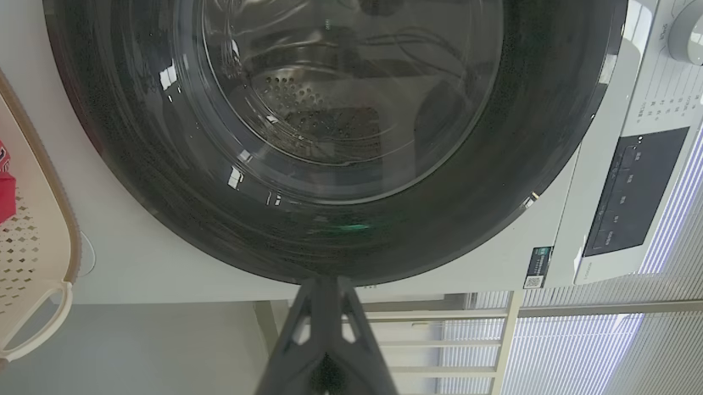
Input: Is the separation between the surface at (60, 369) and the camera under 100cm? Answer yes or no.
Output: Yes.
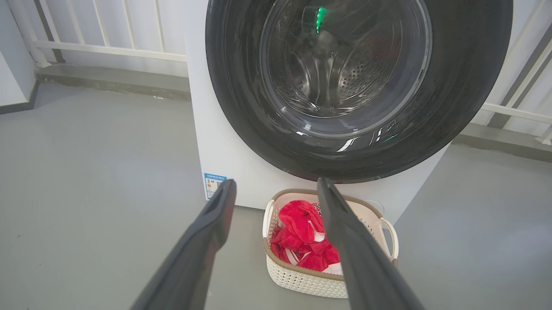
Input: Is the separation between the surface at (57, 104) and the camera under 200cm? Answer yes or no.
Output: Yes.
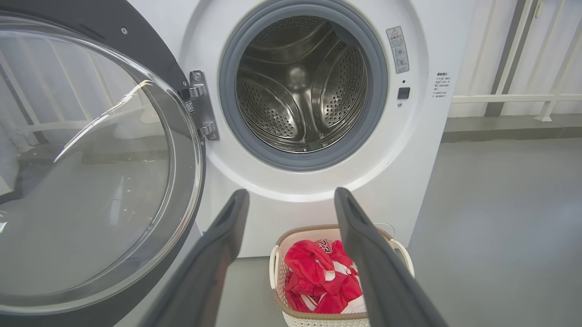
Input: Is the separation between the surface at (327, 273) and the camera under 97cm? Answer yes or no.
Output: Yes.
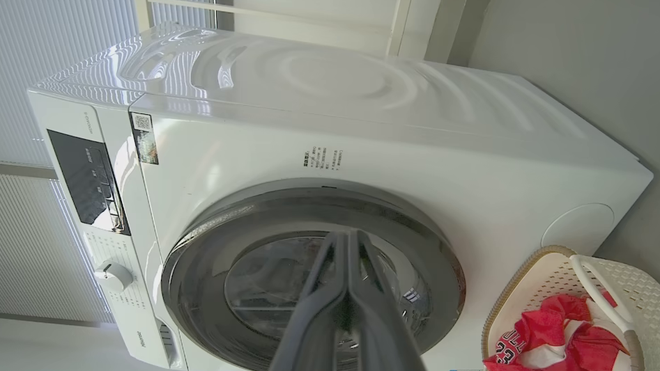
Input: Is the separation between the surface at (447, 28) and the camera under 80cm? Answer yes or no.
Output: No.
